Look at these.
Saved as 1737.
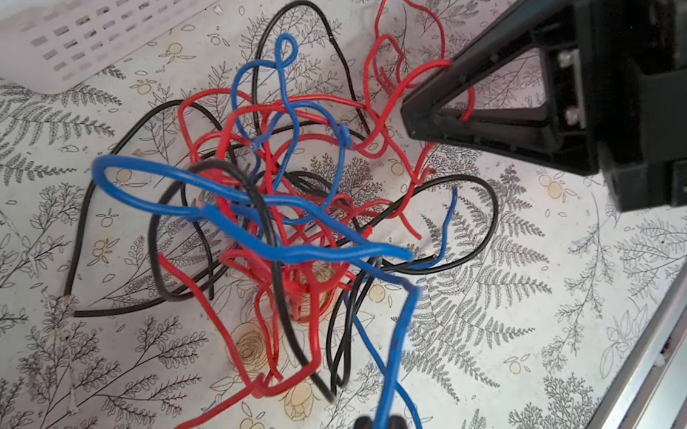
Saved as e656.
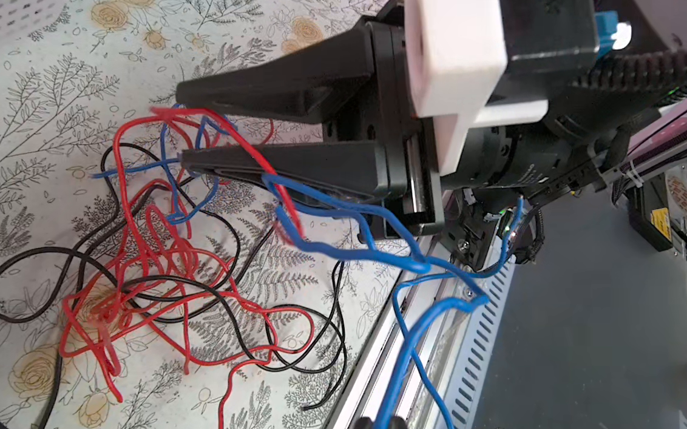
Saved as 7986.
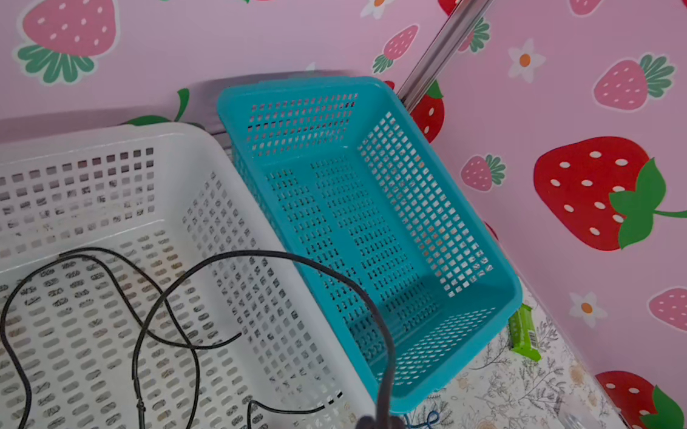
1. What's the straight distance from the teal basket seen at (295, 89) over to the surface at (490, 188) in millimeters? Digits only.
403
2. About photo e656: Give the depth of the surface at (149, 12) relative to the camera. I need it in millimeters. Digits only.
400
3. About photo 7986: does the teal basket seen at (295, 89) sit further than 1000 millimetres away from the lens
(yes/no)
No.
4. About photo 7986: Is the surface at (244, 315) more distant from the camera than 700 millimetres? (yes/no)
No.
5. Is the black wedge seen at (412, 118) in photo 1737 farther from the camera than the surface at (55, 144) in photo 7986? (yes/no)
No.
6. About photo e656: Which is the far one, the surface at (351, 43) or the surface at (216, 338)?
surface at (216, 338)
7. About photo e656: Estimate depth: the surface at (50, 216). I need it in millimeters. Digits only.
307
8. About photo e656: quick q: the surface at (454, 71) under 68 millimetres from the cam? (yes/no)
No.
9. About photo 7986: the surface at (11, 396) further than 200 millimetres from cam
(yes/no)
Yes.
